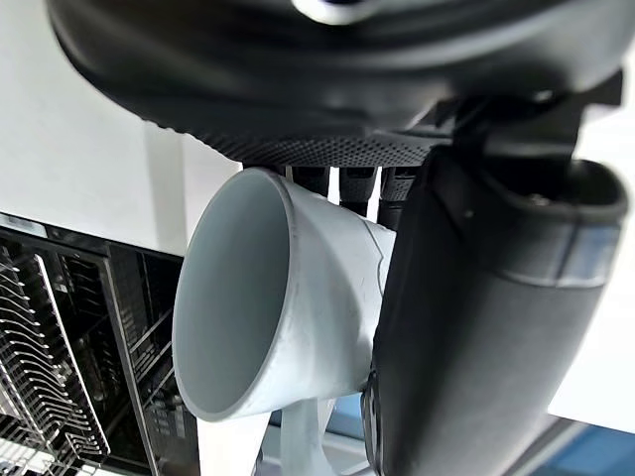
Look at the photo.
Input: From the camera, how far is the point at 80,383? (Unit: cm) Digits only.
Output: 43.5
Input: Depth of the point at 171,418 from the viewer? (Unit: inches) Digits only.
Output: 16.9
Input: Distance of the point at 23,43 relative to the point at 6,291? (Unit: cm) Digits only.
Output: 29.6
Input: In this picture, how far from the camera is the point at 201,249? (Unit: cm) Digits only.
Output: 11.1
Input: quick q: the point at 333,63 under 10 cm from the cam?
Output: yes
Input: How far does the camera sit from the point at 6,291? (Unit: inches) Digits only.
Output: 13.6
